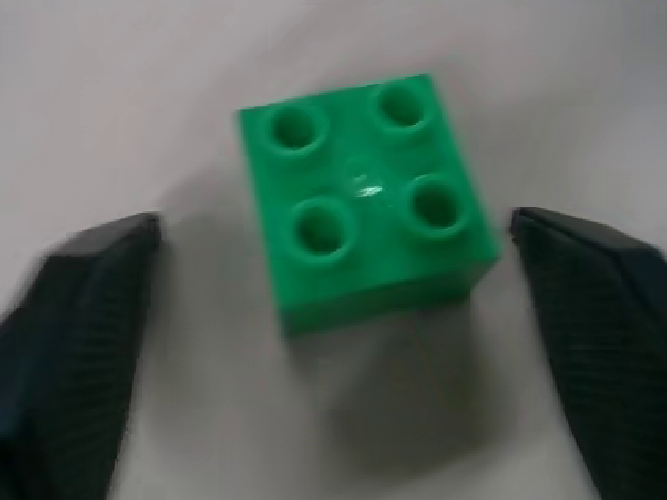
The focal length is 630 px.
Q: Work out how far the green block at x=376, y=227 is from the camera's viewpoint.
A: Roughly 9.0 centimeters.
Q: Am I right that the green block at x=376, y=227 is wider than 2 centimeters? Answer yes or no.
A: Yes.
